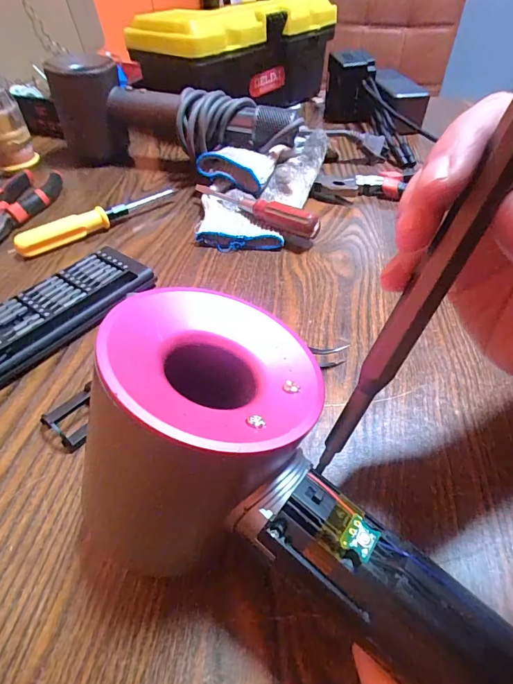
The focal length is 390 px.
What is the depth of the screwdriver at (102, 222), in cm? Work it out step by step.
Opposite edges: (15, 249), (177, 191)
Real size parallel to the image plane: about 16.3 cm
Size in pixels = sqrt((177 - 15)^2 + (249 - 191)^2) = 172 px
Depth = focal length * real size / size in pixels = 390 * 16.3 / 172 = 37.0 cm
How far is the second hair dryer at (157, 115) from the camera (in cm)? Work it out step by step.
Opposite edges: (57, 113), (295, 113)
Real size parallel to the image plane: about 27.4 cm
Size in pixels = 295 - 57 = 238 px
Depth = focal length * real size / size in pixels = 390 * 27.4 / 238 = 44.9 cm
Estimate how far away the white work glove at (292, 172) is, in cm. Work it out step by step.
Opposite edges: (315, 129), (281, 203)
Real size parallel to the image plane: about 8.5 cm
Size in pixels = sqrt((315 - 281)^2 + (203 - 129)^2) = 81 px
Depth = focal length * real size / size in pixels = 390 * 8.5 / 81 = 40.9 cm
